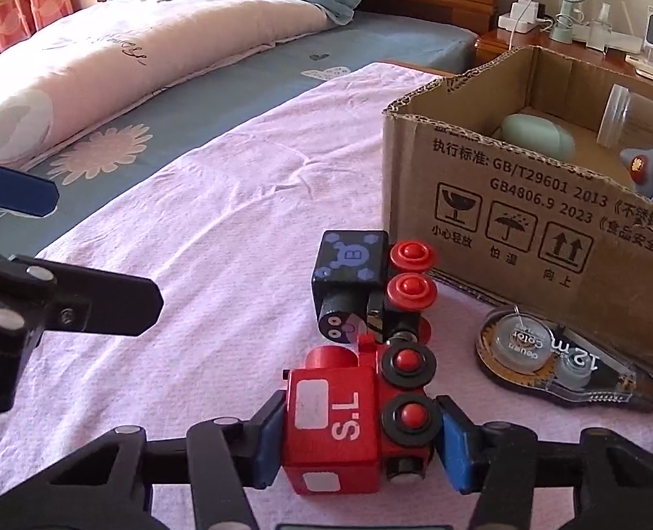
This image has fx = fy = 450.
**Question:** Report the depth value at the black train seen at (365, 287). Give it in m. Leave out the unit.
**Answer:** 0.177

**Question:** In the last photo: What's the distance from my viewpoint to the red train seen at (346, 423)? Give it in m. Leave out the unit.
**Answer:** 0.119

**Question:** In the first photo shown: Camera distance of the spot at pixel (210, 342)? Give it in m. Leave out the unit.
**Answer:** 0.194

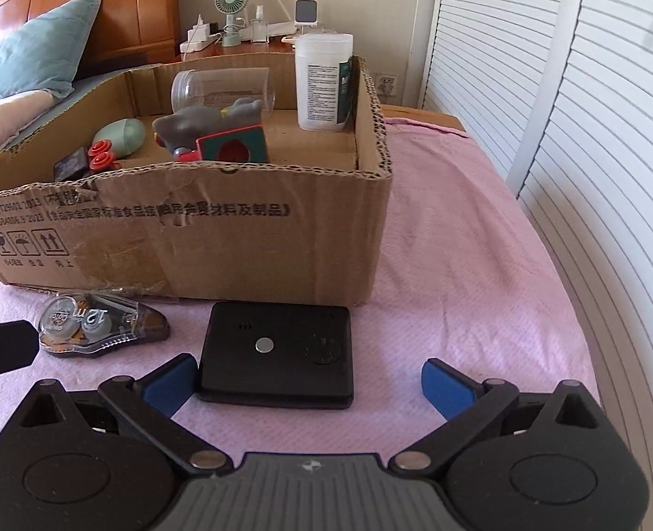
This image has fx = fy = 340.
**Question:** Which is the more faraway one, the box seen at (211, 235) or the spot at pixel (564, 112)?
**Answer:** spot at pixel (564, 112)

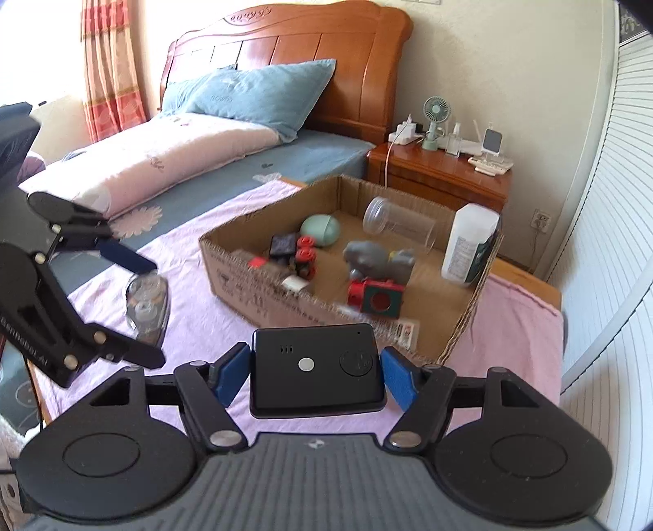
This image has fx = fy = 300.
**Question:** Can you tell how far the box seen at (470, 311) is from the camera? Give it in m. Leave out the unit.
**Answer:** 0.218

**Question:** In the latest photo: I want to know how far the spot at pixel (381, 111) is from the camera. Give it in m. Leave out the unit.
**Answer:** 1.014

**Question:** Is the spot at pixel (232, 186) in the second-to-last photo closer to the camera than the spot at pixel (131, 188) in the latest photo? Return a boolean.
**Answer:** True

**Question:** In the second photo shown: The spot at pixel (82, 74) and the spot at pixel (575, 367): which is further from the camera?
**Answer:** spot at pixel (82, 74)

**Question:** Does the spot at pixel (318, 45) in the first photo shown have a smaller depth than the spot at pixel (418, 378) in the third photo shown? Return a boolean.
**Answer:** False

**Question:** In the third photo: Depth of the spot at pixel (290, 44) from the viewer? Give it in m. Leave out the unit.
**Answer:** 1.091

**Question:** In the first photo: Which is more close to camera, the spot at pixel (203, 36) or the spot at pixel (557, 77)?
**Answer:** spot at pixel (557, 77)

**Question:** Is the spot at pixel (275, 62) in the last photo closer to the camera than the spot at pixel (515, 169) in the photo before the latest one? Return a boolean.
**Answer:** False

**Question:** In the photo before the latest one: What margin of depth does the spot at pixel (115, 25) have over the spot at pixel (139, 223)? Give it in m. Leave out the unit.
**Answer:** 0.625

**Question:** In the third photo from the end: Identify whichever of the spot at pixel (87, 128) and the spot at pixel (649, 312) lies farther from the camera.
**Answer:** spot at pixel (87, 128)

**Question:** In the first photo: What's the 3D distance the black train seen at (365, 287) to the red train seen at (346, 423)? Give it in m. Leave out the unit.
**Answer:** 0.069

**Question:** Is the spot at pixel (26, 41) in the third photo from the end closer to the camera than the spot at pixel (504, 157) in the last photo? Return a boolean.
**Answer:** True

